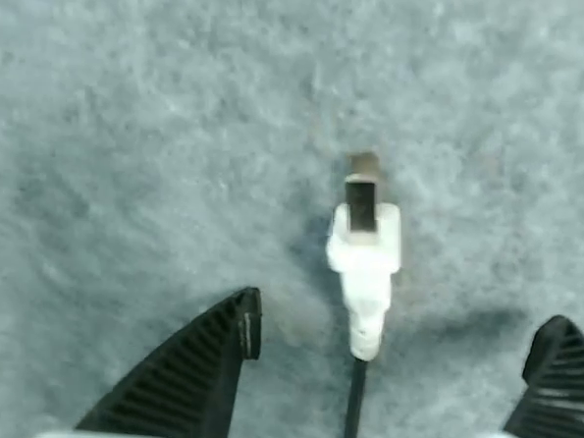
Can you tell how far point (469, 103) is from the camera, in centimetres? 9.5 cm
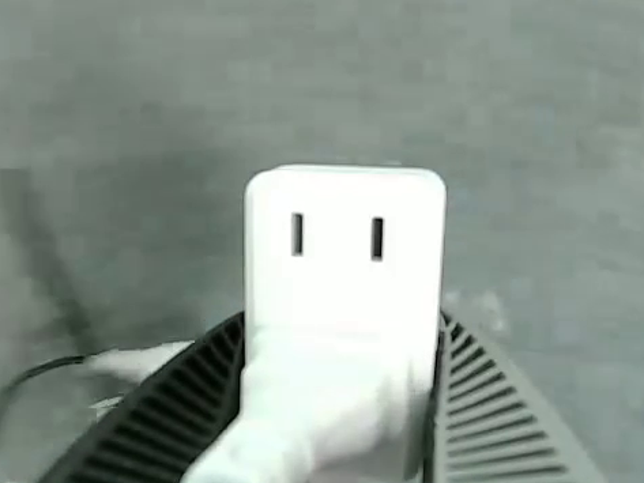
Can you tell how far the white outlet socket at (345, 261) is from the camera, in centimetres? 10.4 cm
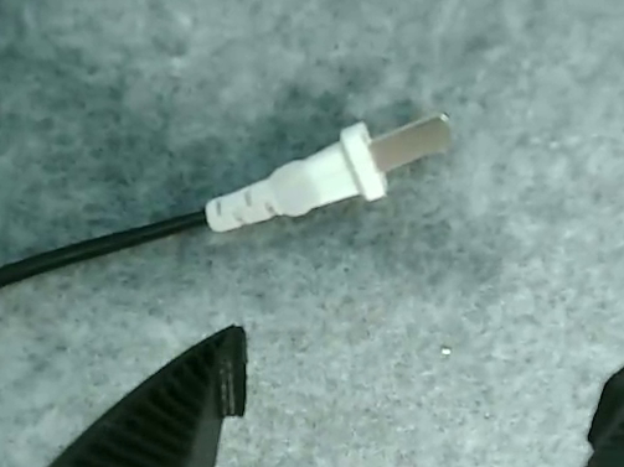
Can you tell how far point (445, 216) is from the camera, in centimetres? 13.0 cm
